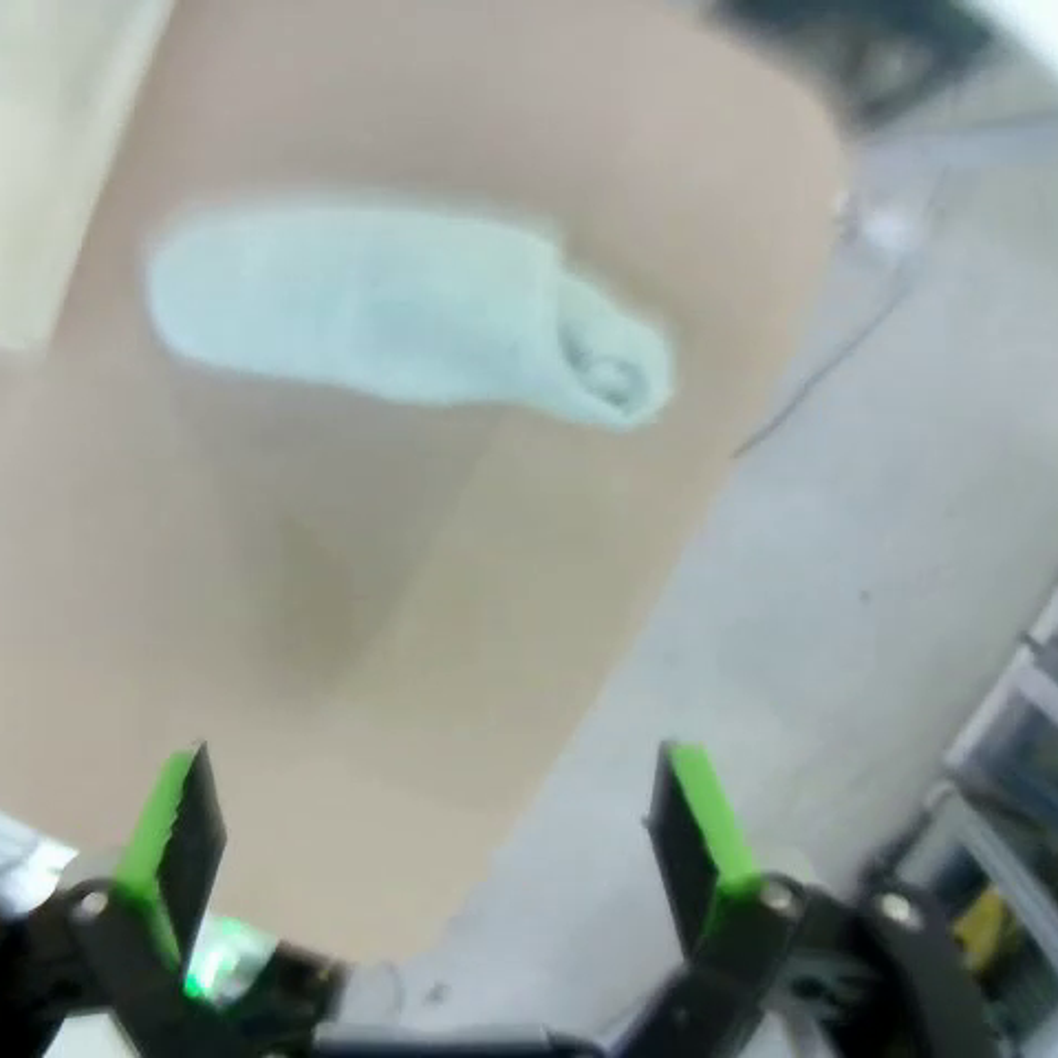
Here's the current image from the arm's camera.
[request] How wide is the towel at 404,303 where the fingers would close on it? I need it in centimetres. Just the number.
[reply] 9.2
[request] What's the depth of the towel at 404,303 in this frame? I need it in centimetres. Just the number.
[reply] 34.4
